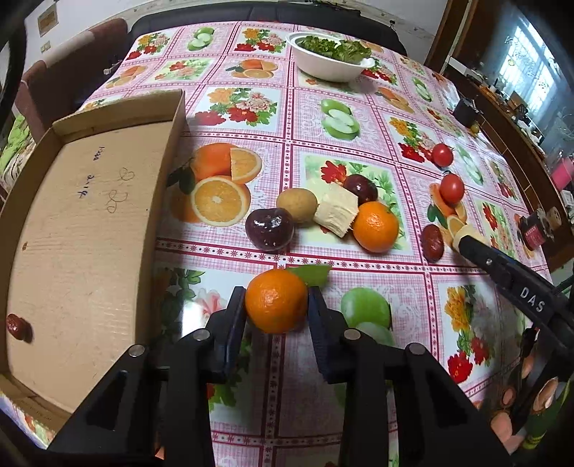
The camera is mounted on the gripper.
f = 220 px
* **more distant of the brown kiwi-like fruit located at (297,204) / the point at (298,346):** The brown kiwi-like fruit located at (297,204)
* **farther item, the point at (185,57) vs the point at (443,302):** The point at (185,57)
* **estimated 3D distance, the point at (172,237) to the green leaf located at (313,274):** 10 centimetres
